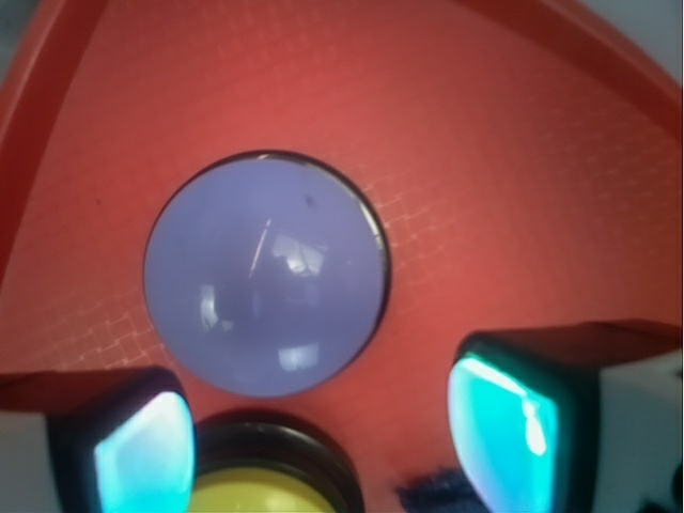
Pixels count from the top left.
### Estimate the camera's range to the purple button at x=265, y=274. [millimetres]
About 98 millimetres.

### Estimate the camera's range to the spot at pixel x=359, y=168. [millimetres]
About 134 millimetres.

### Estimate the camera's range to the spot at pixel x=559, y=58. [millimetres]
About 137 millimetres.

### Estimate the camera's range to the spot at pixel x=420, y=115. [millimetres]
About 134 millimetres.

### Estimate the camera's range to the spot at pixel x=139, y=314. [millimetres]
About 131 millimetres.

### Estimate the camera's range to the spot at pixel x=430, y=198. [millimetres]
About 136 millimetres.

